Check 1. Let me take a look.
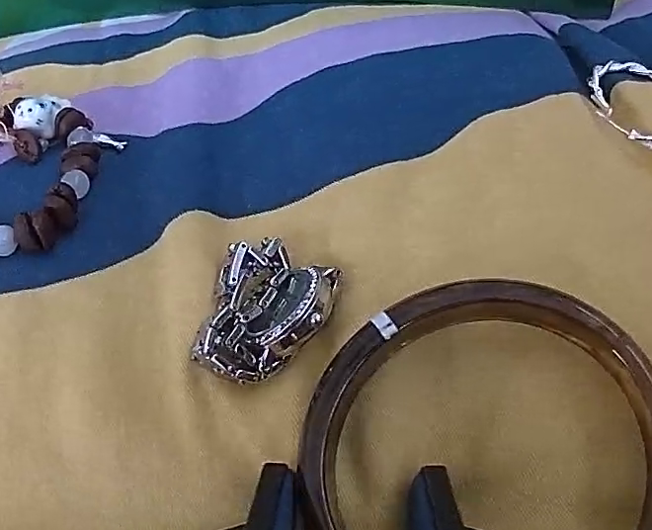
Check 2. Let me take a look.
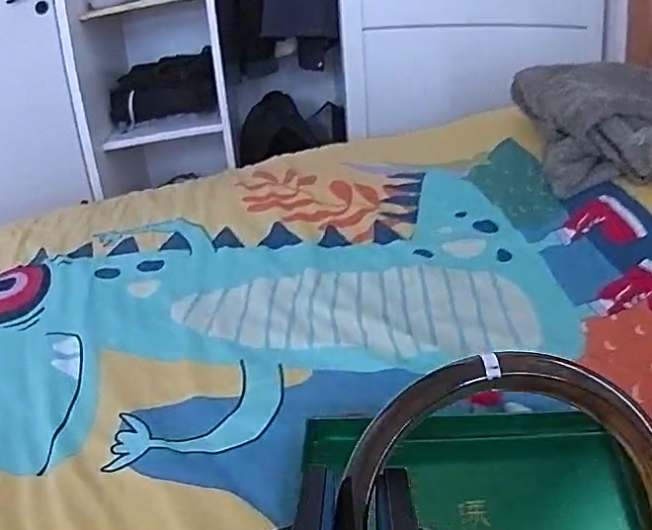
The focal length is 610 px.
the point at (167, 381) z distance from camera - 660 millimeters
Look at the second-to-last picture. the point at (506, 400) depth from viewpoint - 114 millimeters
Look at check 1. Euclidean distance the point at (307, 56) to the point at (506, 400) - 123 millimeters
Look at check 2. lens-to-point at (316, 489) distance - 109 millimeters
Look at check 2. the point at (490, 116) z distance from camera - 1255 millimeters
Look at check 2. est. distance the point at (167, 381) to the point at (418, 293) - 324 millimeters
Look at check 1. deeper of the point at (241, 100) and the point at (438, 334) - the point at (241, 100)
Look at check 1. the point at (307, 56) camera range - 184 millimeters
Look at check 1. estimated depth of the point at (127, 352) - 127 millimeters
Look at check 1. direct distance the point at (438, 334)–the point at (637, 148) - 84 millimeters
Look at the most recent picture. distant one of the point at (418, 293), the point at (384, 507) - the point at (418, 293)
